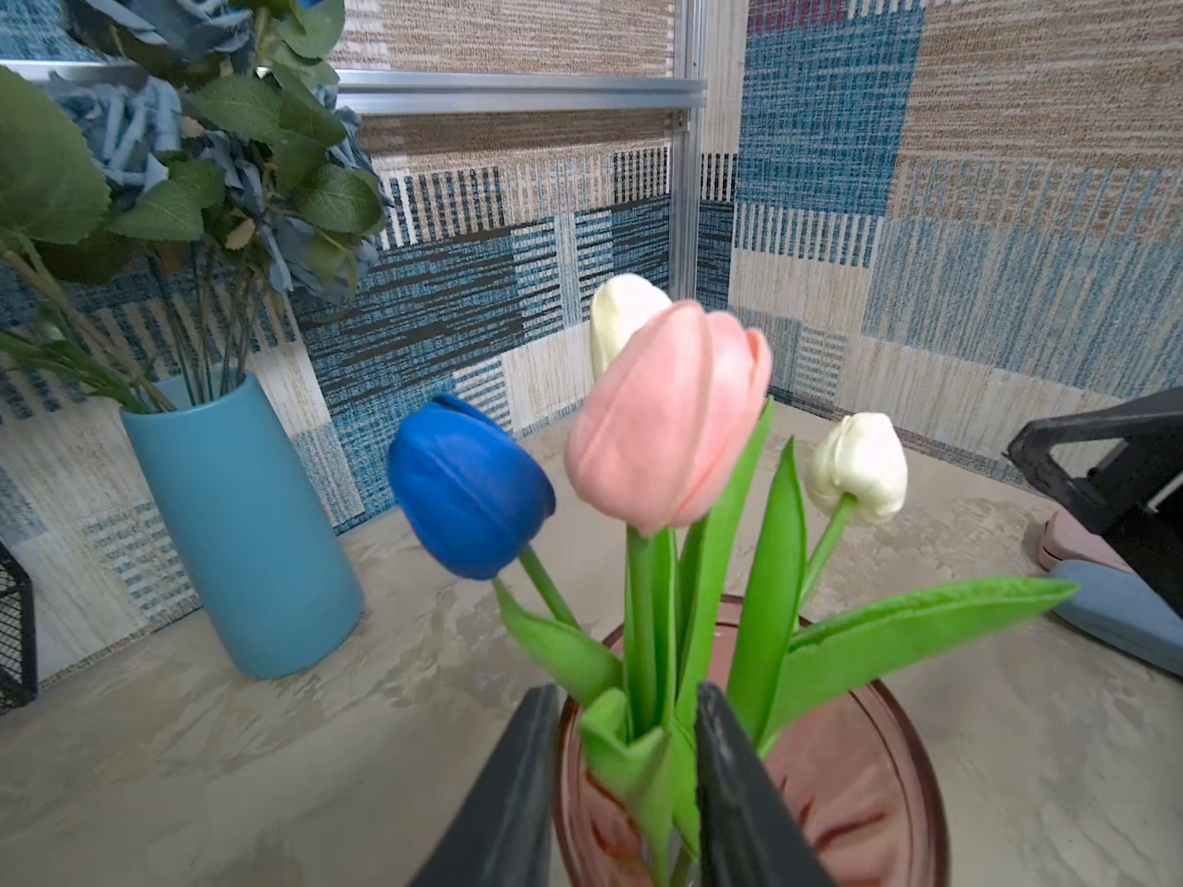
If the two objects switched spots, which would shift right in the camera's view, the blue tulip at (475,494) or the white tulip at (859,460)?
the blue tulip
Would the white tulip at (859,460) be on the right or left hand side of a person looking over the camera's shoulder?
right
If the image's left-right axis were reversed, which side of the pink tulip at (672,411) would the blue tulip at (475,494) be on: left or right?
right
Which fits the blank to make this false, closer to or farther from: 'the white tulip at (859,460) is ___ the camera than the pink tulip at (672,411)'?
closer to
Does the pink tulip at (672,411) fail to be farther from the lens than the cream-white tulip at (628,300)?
yes
